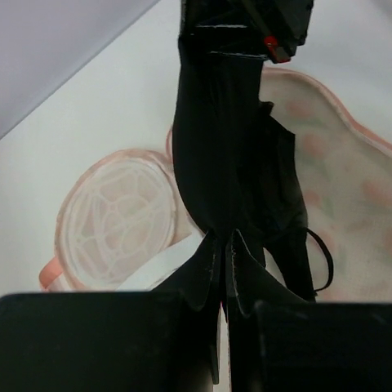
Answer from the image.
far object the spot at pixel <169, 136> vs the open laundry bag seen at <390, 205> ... The spot at pixel <169, 136>
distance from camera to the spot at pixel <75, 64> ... 0.537m
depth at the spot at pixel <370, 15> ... 0.321m
